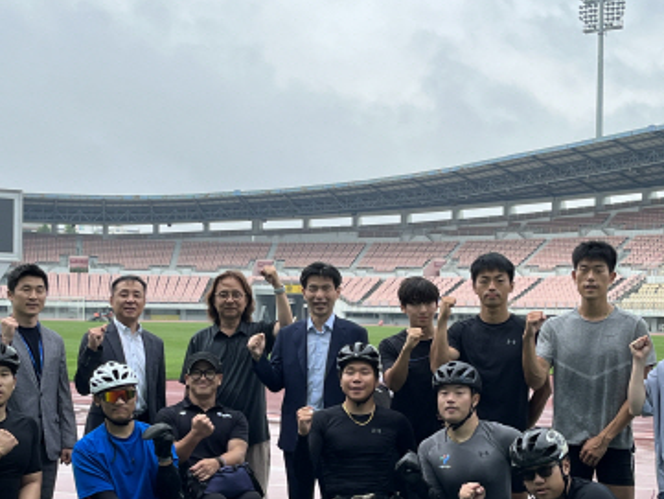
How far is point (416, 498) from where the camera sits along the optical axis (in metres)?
4.58

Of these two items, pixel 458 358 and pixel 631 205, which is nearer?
pixel 458 358

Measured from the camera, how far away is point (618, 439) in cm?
500

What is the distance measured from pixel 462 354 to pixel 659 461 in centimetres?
118

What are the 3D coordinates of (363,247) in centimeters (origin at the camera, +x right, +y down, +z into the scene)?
(267, -9, 7995)

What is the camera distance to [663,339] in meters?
45.1

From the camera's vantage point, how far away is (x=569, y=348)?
507cm

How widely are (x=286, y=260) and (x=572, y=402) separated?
2945 inches

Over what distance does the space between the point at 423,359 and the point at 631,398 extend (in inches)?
45.5

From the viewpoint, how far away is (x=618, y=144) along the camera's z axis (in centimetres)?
5922

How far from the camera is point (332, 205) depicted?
79.6 m

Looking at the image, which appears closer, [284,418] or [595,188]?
[284,418]

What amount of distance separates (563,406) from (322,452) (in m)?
1.36

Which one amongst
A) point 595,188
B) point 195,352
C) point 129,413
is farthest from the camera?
point 595,188

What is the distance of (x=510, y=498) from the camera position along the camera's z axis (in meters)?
4.50

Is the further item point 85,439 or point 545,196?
point 545,196

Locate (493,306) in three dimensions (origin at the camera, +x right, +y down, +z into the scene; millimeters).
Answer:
(907, 324, 5207)

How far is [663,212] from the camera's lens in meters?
67.4

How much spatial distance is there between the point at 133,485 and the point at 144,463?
5.1 inches

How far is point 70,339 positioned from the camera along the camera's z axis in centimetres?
3854

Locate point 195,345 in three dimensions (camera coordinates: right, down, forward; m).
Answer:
(-0.87, 0.61, 5.87)

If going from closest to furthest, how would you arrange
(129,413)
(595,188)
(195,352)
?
(129,413), (195,352), (595,188)

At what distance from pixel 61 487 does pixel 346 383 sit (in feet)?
19.9
